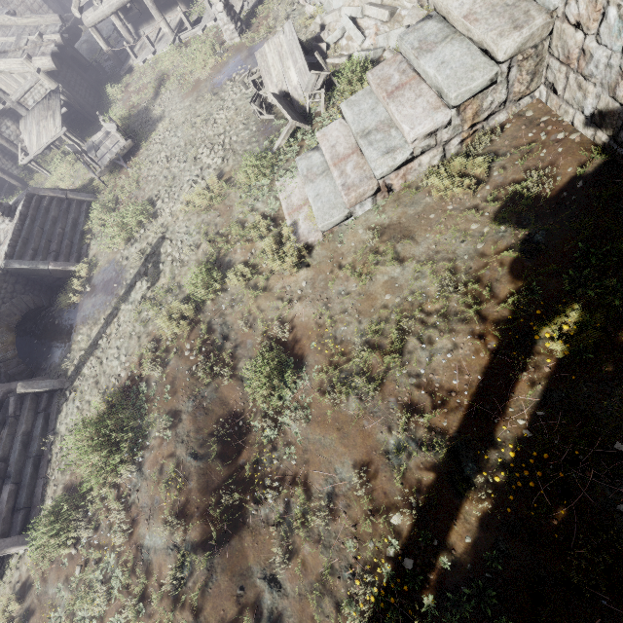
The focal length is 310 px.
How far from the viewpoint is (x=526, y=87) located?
202 inches

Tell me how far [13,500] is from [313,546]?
7526 mm

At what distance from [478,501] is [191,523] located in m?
4.81

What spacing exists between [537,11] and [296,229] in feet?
16.8

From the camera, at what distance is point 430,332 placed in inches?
203

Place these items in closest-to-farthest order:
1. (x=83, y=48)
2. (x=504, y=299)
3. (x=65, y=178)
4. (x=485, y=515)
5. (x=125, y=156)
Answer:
(x=485, y=515), (x=504, y=299), (x=125, y=156), (x=65, y=178), (x=83, y=48)

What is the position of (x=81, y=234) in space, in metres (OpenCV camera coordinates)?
(-8.70, -2.92, 11.77)

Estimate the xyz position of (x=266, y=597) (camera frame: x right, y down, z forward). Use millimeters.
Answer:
(-716, 4521, 4930)

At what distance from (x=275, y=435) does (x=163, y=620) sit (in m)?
3.33

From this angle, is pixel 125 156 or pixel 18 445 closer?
pixel 18 445

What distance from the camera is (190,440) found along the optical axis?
6.41m

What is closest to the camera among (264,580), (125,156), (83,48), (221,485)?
(264,580)

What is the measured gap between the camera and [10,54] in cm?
1499

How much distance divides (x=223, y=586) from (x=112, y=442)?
3.86 m

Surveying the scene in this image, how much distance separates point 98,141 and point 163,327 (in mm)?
11133

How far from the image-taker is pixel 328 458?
542 cm

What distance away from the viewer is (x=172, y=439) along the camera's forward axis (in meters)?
6.55

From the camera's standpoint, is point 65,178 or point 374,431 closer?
point 374,431

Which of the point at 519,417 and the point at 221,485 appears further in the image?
the point at 221,485

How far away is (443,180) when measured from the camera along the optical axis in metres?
5.69

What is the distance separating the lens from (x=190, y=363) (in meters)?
7.28

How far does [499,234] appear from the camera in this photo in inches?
195

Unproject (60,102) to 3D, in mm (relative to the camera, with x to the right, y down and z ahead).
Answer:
(-12183, -10149, 15141)
